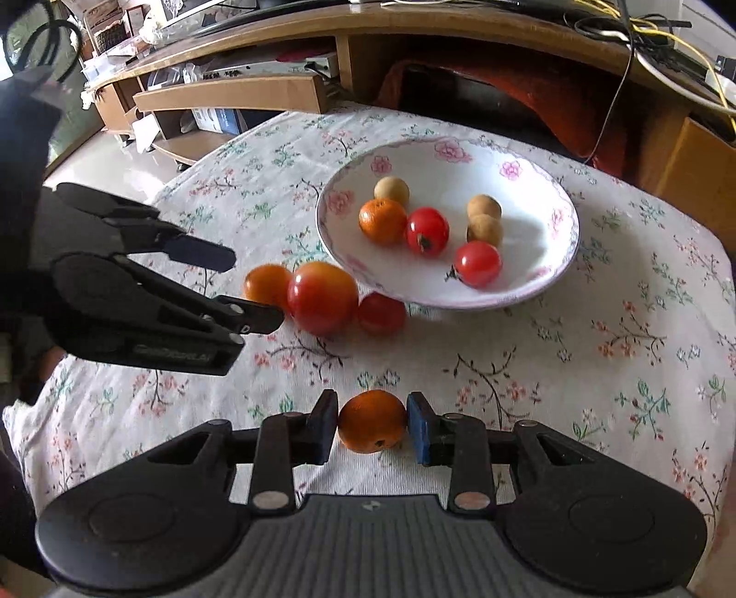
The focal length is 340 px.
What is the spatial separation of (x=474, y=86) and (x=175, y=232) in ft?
1.332

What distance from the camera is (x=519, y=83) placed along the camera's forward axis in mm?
312

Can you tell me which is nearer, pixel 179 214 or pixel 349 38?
pixel 179 214

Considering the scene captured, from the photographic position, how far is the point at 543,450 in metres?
0.072

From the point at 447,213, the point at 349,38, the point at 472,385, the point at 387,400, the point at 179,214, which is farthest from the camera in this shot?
the point at 349,38

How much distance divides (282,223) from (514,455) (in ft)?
0.809

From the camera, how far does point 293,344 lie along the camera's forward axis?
0.210 metres

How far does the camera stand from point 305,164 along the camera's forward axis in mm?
317

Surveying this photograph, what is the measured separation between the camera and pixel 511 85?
0.314m

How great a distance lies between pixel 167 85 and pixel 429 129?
650mm

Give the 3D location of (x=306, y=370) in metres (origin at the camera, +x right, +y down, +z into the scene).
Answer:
(-0.038, 0.030, 0.200)

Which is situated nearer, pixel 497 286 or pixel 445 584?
pixel 445 584

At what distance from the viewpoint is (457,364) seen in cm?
19.0

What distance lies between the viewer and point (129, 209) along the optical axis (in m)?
0.159

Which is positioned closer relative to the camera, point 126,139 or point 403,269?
point 403,269

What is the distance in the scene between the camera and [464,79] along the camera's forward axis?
1.186ft

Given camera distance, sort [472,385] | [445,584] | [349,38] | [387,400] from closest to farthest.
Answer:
[445,584], [387,400], [472,385], [349,38]

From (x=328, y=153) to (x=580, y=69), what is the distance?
38.2 cm

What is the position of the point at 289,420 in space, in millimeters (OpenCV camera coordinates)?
(-24, 30, 98)

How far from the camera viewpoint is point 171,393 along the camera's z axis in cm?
19.6

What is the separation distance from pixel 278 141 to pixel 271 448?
0.374 metres

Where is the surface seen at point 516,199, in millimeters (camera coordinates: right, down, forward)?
(115, -95, 243)

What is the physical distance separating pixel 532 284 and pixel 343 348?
11.7cm
